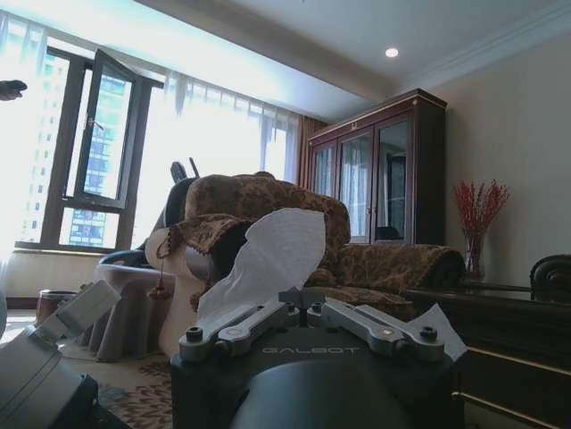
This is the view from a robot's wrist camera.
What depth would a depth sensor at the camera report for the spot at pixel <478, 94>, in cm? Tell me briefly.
About 292 cm.
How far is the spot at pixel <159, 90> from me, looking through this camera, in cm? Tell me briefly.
Maybe 363 cm.
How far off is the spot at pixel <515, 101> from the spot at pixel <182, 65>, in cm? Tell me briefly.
It comes to 289 cm.
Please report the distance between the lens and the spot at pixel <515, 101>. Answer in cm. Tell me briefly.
266 cm.
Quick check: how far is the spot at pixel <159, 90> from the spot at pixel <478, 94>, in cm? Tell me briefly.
It comes to 304 cm.
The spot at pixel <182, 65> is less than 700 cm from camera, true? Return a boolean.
True
